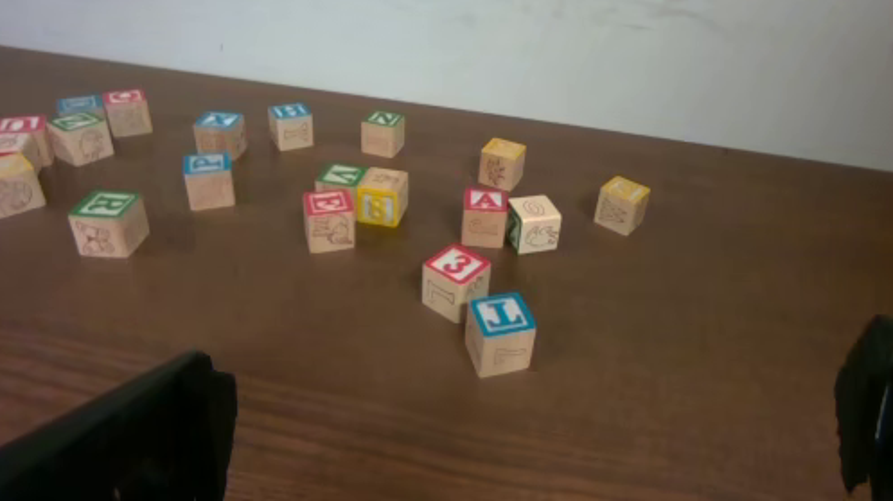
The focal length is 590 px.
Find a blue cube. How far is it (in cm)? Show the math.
Position in the image: (500, 331)
Edges: (493, 294), (508, 372)
Size in the image = √((508 - 493)² + (372 - 294)²) = 79 px
Actual size ≈ 4.2 cm
Depth = focal length × actual size / size in the image = 590 × 4.2 / 79 = 31.4 cm
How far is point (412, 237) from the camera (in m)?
0.421
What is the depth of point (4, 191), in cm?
38.2
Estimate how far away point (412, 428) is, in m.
0.284
